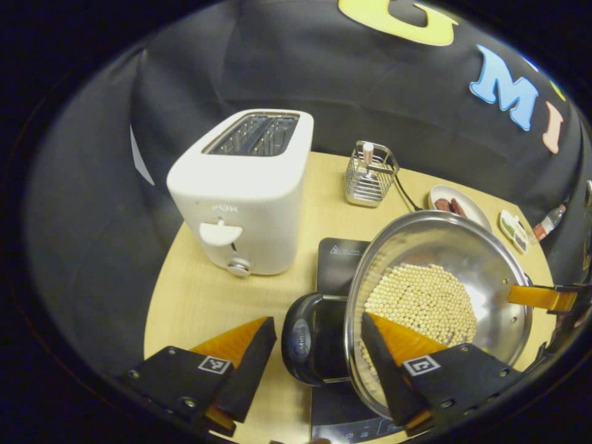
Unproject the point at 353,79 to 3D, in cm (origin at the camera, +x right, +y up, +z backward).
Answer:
(11.7, 37.5, -32.6)

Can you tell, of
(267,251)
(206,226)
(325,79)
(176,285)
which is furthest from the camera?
(325,79)

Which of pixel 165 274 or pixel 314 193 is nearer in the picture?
pixel 165 274

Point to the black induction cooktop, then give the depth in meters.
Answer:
(340,259), 0.235 meters

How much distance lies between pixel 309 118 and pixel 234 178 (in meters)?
0.186

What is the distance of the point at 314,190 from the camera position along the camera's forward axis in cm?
38.9

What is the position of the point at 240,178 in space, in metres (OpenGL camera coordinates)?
(-0.045, 0.039, -0.148)

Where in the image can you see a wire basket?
(370, 176)

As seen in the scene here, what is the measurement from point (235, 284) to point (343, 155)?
448 mm

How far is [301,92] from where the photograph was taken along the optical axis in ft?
1.218

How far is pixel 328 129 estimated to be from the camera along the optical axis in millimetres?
446

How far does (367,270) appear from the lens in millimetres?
155

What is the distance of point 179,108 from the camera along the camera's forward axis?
397mm

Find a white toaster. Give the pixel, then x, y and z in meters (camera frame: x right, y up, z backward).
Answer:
[246,190], at (-0.038, 0.027, -0.144)

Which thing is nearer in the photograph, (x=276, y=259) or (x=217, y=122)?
(x=276, y=259)

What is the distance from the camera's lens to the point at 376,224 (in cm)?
33.9

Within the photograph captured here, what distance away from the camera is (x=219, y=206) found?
6.09 inches

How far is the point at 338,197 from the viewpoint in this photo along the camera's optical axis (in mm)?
379

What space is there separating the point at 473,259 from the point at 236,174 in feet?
1.051

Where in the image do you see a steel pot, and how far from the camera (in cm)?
(473, 247), 18.8 cm

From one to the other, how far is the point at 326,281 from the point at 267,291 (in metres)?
0.085
